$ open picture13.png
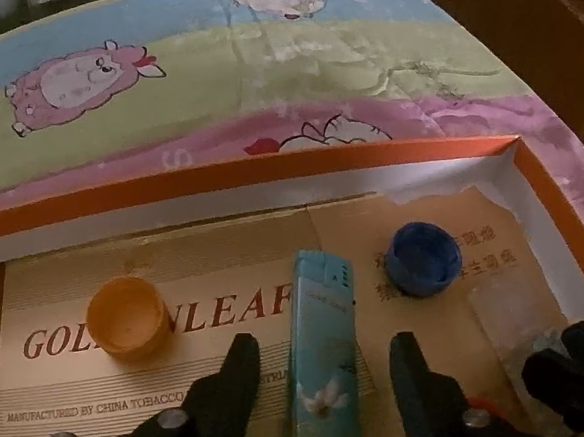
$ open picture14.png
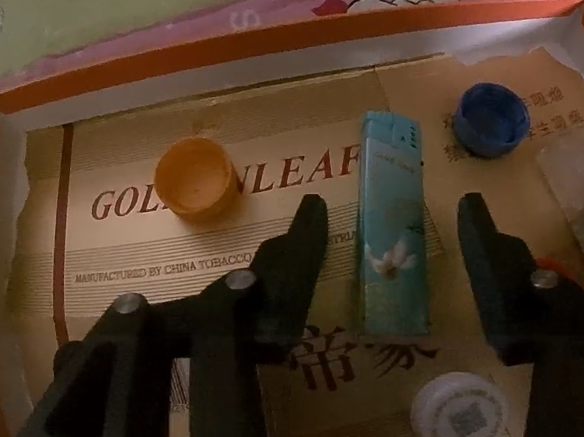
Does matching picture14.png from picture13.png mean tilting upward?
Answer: no
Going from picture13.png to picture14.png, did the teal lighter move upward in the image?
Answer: yes
